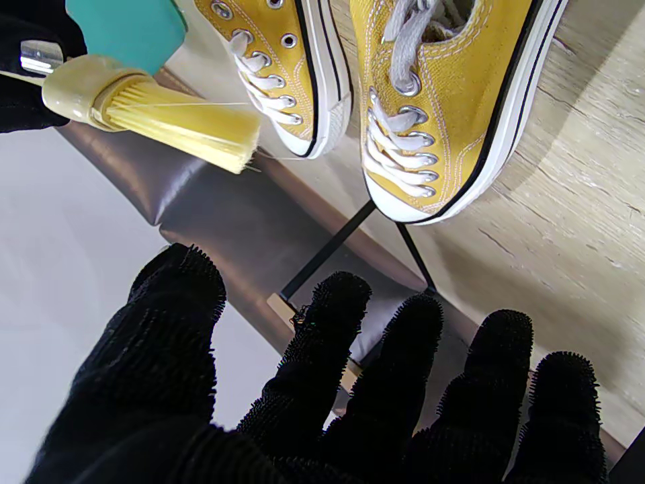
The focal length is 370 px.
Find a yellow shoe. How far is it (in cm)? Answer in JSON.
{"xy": [277, 32], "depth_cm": 20.2}
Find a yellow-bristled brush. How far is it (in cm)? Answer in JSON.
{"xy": [104, 95], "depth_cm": 15.5}
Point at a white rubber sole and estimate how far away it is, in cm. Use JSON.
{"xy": [528, 69], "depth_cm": 13.6}
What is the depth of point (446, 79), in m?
0.121
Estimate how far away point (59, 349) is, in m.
0.547
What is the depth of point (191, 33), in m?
0.446
